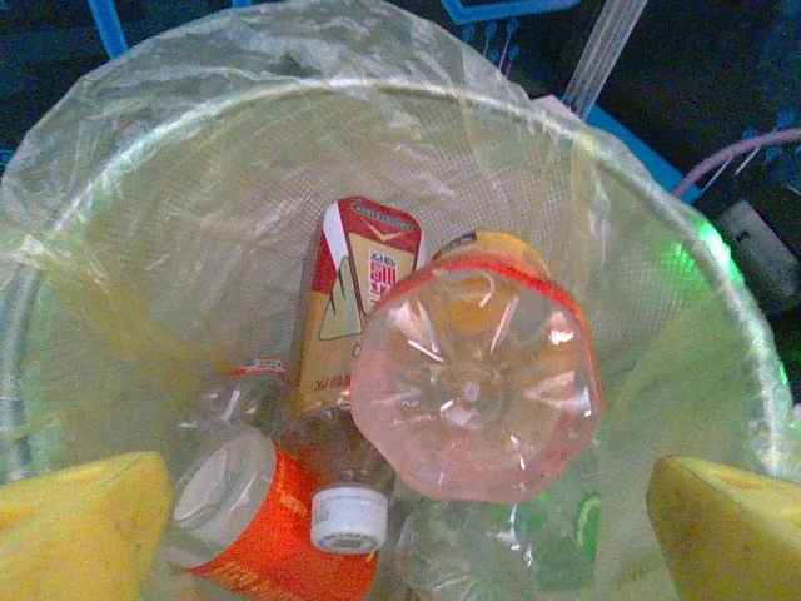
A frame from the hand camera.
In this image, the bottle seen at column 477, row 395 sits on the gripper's right.
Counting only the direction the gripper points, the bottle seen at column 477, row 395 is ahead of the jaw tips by 1.2 inches.
